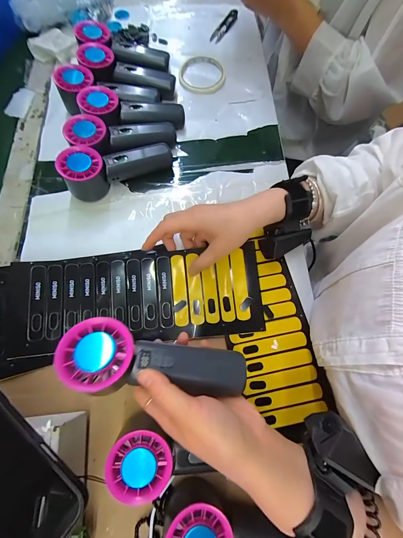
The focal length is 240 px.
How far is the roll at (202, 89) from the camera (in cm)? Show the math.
Edge pixels: (178, 75), (225, 75)
Real size ≈ 8.7 cm
Size in the image = 225 − 178 = 47 px
Depth = focal length × real size / size in the image = 240 × 8.7 / 47 = 44.4 cm
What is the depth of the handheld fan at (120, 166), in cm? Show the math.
Edge pixels: (55, 168), (172, 164)
Real size ≈ 17.1 cm
Size in the image = √((172 − 55)² + (168 − 164)²) = 117 px
Depth = focal length × real size / size in the image = 240 × 17.1 / 117 = 35.1 cm
